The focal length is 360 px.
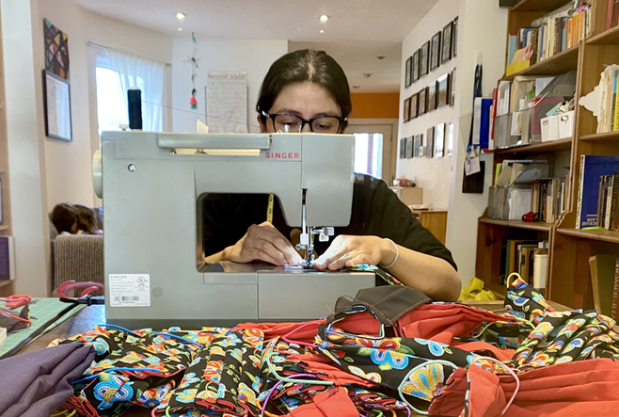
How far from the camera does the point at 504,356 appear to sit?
0.56m

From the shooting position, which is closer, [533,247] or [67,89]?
[533,247]

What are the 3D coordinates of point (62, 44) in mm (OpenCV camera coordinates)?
(-2401, -1592, 3523)

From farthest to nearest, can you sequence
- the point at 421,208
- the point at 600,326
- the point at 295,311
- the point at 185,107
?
1. the point at 185,107
2. the point at 421,208
3. the point at 295,311
4. the point at 600,326

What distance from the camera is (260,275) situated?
2.51 feet

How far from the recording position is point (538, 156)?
2.42 metres

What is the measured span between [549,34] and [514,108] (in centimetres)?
44

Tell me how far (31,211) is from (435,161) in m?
3.43

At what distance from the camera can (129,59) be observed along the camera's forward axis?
4.45 metres

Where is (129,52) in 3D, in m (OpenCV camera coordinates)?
(-2.21, -1.92, 4.45)

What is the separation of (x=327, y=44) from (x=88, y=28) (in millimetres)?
2839

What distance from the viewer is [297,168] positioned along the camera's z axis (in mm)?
799

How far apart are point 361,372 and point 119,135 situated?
0.66 meters

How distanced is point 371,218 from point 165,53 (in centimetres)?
453

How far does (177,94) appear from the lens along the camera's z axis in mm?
4820

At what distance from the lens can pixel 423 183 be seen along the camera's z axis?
4.04 metres

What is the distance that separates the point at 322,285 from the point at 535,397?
409 mm

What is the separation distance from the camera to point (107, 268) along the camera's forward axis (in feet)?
2.48

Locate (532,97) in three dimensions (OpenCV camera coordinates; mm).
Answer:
(1377, -684, 2232)

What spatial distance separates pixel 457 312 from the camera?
62cm

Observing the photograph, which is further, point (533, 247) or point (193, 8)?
point (193, 8)

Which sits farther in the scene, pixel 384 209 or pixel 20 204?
pixel 20 204

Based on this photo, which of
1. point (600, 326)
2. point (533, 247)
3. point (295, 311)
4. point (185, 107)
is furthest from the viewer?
point (185, 107)
